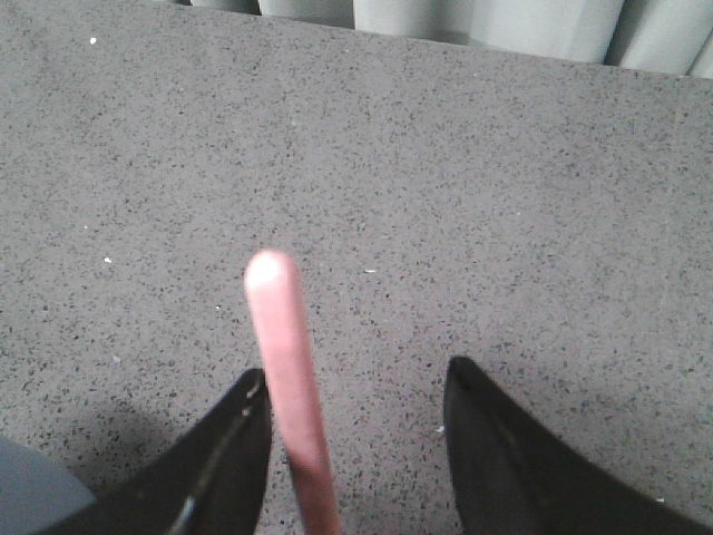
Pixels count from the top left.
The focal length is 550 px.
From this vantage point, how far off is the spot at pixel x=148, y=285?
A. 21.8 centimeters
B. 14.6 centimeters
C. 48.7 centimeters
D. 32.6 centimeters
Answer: D
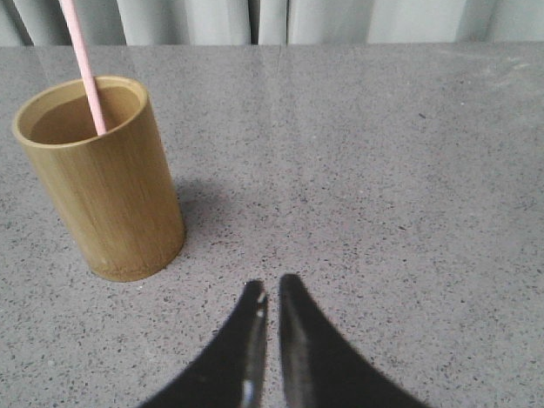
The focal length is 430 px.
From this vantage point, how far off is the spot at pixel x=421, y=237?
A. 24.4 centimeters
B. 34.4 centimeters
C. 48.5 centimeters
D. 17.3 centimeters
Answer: B
